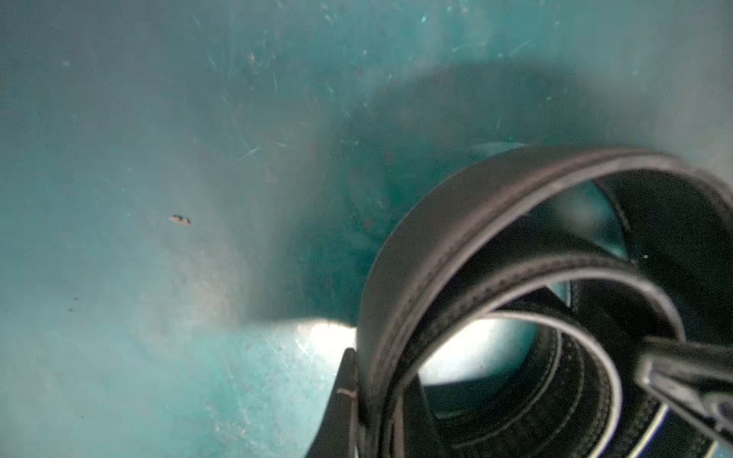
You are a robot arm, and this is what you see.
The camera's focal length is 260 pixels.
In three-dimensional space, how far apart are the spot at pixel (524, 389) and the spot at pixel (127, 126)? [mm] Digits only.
180
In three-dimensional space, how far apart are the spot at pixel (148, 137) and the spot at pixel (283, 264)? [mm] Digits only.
58
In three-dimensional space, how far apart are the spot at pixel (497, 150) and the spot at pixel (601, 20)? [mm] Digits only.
46
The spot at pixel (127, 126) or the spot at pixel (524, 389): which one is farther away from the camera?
spot at pixel (524, 389)
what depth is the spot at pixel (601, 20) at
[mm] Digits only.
79
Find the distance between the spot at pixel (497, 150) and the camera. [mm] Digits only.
89
